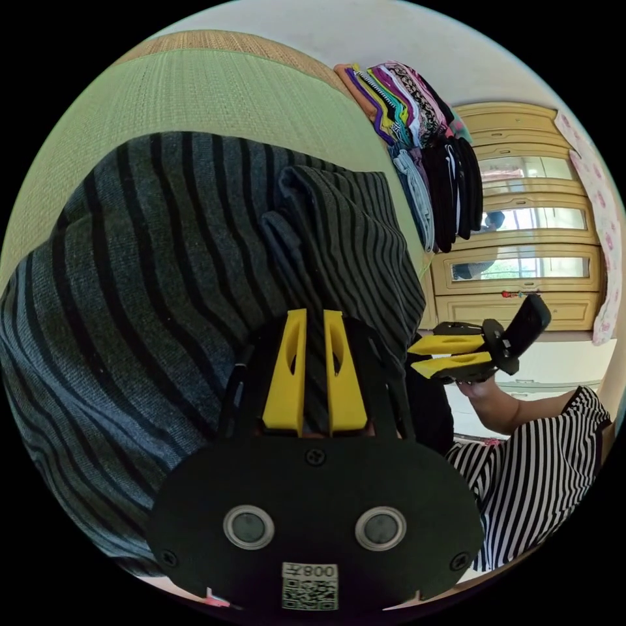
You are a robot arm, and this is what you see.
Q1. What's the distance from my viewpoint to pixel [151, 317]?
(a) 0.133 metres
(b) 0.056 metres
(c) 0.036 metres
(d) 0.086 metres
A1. d

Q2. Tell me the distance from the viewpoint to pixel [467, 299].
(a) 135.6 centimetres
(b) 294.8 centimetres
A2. a

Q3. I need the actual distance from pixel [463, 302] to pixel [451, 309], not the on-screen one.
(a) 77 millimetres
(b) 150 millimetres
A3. b

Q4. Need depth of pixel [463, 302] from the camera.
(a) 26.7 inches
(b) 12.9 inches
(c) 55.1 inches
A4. c

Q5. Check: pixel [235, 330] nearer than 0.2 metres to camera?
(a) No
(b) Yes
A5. b

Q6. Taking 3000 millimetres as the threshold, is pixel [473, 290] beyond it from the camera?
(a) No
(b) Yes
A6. a

